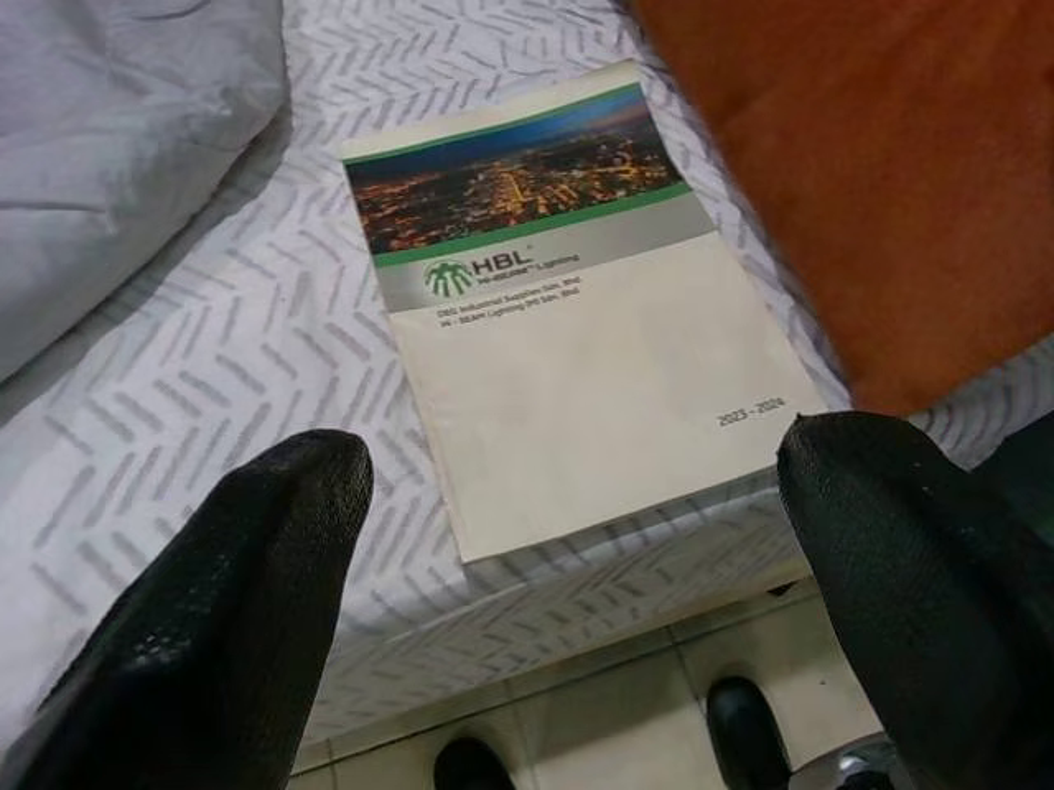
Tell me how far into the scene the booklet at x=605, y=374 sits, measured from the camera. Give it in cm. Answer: 35.3 centimetres, roughly.
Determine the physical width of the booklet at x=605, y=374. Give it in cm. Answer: Somewhere near 19.8 centimetres.
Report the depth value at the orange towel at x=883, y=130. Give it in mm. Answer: The depth is 318 millimetres.
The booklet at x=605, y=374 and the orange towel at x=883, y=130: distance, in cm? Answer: About 17.7 centimetres.
